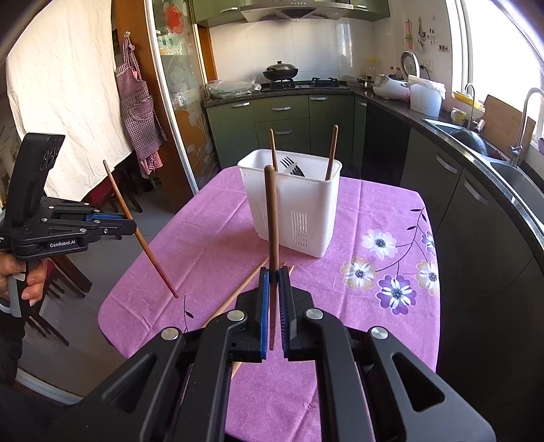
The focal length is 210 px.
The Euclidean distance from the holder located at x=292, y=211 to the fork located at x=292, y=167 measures 7.1 centimeters.
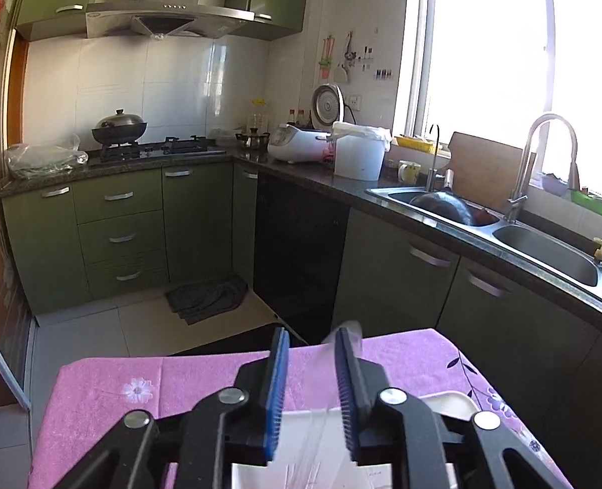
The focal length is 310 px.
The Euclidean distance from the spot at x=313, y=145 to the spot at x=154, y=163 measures 77.3 centimeters.
